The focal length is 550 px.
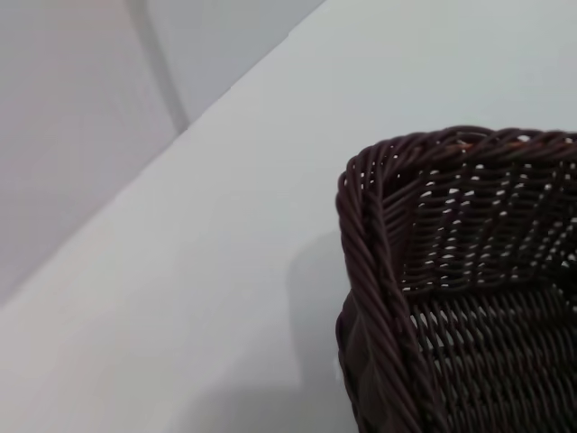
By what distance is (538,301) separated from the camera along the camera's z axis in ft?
1.140

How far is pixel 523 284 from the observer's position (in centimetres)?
35.5

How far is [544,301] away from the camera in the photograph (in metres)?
0.347

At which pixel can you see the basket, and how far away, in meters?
(451,299), 0.354 meters

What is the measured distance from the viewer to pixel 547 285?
354 millimetres
